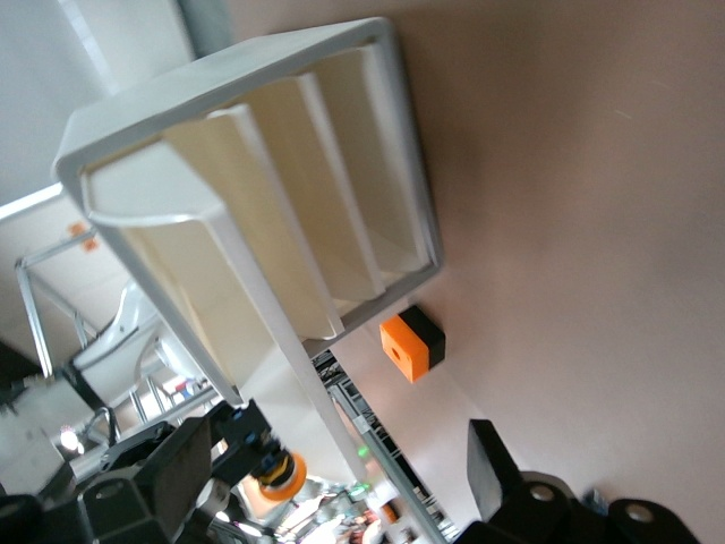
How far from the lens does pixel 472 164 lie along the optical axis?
1.271 feet

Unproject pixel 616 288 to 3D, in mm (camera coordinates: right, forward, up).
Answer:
(183, 318, -8)

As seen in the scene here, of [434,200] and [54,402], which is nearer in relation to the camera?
[434,200]

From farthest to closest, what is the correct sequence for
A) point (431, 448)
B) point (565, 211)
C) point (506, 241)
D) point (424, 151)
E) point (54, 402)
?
1. point (431, 448)
2. point (54, 402)
3. point (424, 151)
4. point (506, 241)
5. point (565, 211)

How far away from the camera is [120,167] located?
307mm

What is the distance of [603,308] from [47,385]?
61.1cm

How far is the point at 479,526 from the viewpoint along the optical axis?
0.087m

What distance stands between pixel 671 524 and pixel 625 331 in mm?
272

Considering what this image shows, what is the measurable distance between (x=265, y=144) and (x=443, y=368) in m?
0.470

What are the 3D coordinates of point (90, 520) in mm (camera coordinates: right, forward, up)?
(-60, 95, -53)

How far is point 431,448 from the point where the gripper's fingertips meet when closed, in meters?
0.940

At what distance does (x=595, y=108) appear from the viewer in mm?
263

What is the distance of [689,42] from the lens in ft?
0.678

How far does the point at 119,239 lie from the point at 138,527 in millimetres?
279

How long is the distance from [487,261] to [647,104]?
0.224 m

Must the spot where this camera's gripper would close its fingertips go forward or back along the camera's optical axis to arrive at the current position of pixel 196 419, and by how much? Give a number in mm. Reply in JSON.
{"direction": "back", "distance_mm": 22}

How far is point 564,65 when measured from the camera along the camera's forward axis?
26.5cm

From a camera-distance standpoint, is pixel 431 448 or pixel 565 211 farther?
pixel 431 448

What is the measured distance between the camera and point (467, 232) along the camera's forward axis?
0.451m

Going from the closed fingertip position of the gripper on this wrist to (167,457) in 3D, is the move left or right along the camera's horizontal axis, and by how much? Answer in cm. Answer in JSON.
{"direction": "left", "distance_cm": 4.5}

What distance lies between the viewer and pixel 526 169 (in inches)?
13.21

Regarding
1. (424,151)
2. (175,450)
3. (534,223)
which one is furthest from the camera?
(424,151)

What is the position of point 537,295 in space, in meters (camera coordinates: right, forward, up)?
(0.157, 0.402, -0.017)

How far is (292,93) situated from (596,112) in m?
0.234

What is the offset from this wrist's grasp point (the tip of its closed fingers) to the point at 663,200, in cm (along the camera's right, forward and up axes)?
(18.5, 9.1, 10.7)

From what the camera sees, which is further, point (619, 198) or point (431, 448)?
point (431, 448)

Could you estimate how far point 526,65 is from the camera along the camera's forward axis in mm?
289
